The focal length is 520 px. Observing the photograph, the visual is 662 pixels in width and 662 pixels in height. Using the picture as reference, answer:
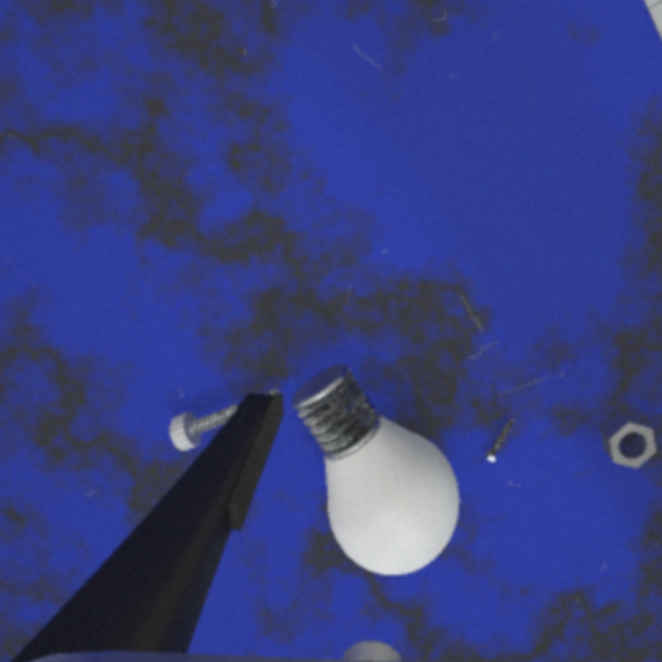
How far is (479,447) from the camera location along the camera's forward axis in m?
0.235

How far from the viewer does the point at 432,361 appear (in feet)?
0.738

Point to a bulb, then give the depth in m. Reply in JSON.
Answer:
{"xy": [377, 477], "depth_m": 0.195}

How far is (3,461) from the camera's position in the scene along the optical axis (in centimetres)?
25.8

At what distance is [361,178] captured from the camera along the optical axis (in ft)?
0.670

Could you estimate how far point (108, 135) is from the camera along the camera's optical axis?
210 millimetres

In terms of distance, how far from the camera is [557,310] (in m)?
0.212

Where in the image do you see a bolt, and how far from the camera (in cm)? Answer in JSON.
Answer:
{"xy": [500, 440], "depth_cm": 22.9}

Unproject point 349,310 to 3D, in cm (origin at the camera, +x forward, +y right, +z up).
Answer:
(22.2, 0.9, 1.0)

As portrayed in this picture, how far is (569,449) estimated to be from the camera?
23.1 centimetres

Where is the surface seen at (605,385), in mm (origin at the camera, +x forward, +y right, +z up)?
(220, 124, -24)

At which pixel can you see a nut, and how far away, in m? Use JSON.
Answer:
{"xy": [632, 449], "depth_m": 0.224}

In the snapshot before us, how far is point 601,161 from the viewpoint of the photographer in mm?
191
